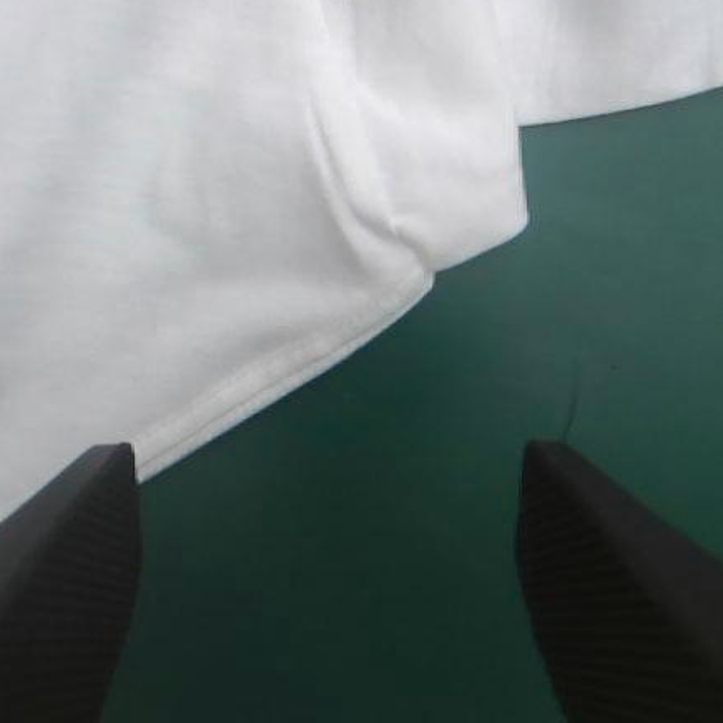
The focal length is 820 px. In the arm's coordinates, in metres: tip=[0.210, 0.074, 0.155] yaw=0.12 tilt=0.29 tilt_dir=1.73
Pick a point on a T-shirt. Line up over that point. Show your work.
T-shirt: at (118, 175)
Going straight down, the gripper lands at: (323, 394)
Gap right in the picture ≈ -0.048 m
Gap up in the picture ≈ 0.051 m
Picture right, in the arm's axes = (cos(yaw), sin(yaw)) = (cos(0.12), sin(0.12)) = (0.993, 0.120)
Picture up, in the arm's axes = (-sin(yaw), cos(yaw)) = (-0.120, 0.993)
Move = gap right × picture right + gap up × picture up = -0.048 × (0.993, 0.120) + 0.051 × (-0.120, 0.993) = (-0.054, 0.045) m
New position = tip + move = (0.210, 0.074) + (-0.054, 0.045) = (0.156, 0.119) m
Distance to move = √((-0.054)² + 0.045²) = 0.070 m
Lined up before the move (within 0.02 m)? 0.070 ≥ 0.02, so no
